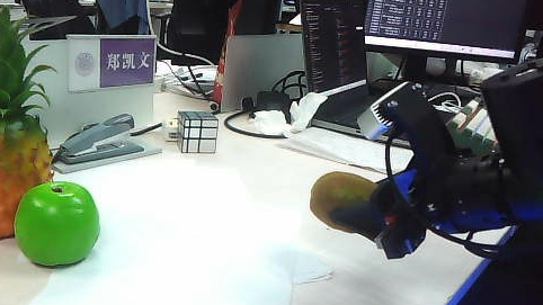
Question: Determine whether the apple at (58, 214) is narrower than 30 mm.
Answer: no

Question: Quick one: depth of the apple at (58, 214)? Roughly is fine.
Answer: 461 mm

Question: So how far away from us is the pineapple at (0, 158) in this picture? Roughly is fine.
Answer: 486 mm

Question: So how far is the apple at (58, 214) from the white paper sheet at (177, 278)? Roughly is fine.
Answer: 124 mm

